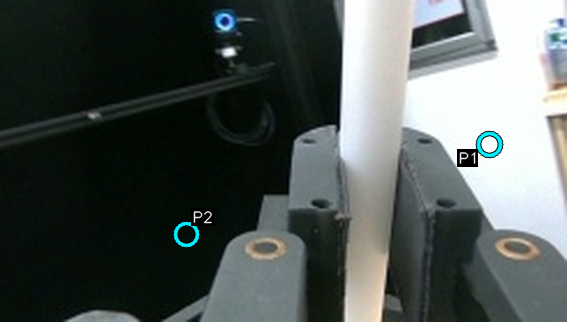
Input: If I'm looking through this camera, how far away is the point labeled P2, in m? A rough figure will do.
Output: about 1.7 metres
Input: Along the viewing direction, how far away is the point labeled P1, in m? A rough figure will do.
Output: about 1.7 metres
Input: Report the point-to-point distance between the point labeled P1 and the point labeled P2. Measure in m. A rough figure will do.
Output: about 1.1 metres
